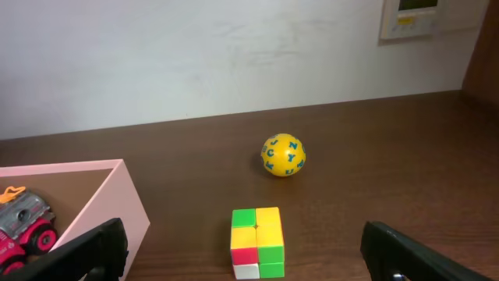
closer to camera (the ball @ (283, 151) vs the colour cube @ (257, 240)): The colour cube.
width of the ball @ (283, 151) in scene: 6.3 cm.
